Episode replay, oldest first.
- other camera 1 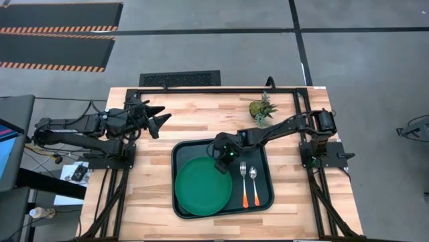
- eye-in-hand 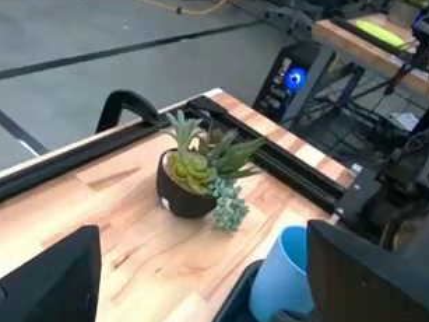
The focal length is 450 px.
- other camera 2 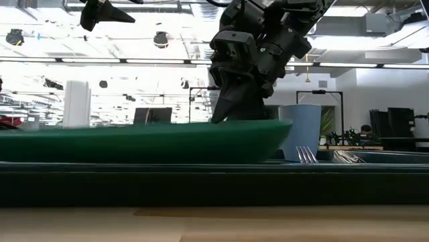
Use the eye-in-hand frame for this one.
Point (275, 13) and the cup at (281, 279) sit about four hundred sixty-seven centimetres from each other.
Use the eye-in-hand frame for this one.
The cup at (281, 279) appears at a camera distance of forty-eight centimetres.
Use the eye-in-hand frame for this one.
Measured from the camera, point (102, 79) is two hundred sixty-four centimetres away.
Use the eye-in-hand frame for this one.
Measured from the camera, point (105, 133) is sixty-eight centimetres away.
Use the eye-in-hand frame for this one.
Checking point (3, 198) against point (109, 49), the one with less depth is point (3, 198).
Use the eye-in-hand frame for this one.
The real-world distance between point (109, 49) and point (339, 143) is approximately one hundred fifty-nine centimetres.
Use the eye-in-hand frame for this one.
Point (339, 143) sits two hundred seventy-six centimetres from the camera.
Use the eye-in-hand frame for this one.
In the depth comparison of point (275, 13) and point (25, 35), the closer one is point (25, 35).
